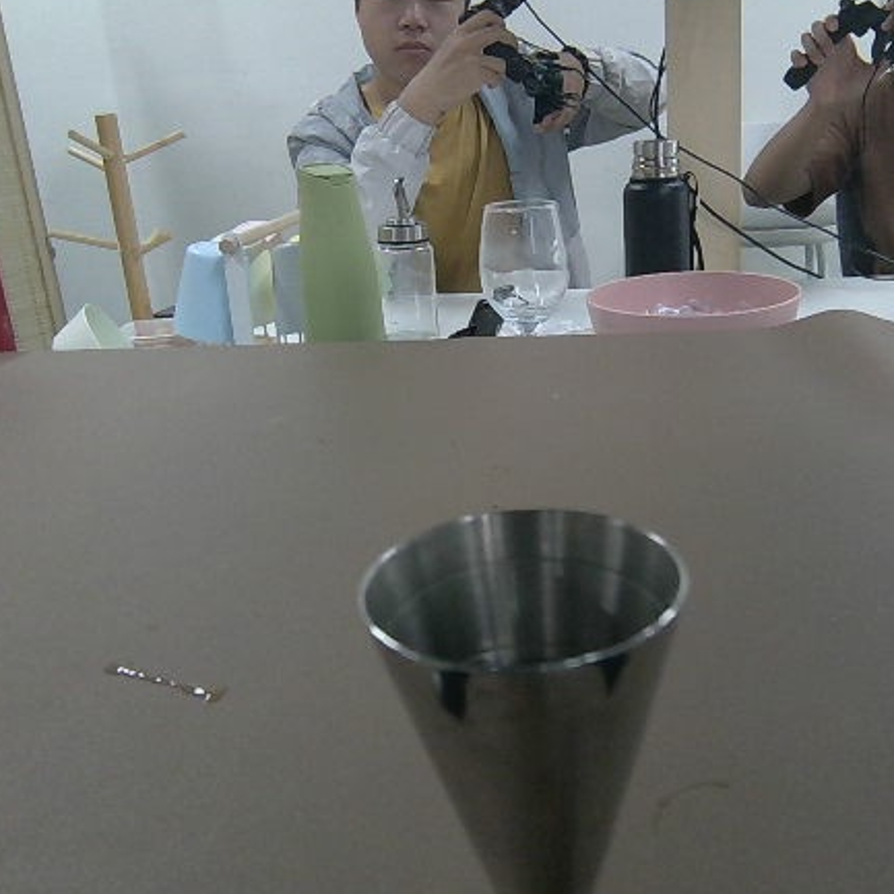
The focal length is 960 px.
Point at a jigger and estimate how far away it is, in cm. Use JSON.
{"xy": [521, 624], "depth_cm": 16.1}
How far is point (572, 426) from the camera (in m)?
0.546
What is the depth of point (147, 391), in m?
0.671
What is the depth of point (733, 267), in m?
1.302
